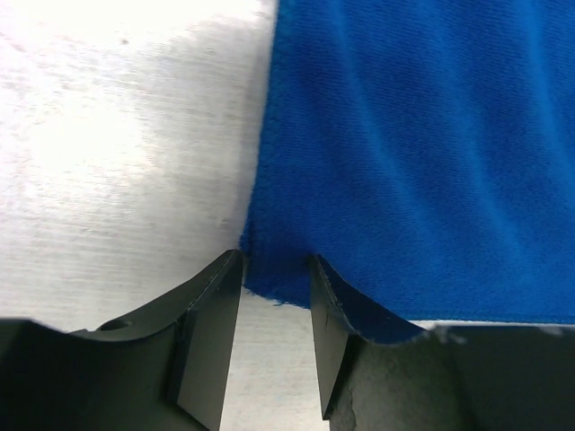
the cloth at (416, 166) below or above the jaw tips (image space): Above
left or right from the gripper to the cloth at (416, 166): Right
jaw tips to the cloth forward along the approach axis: 30 mm
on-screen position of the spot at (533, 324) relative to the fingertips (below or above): Below
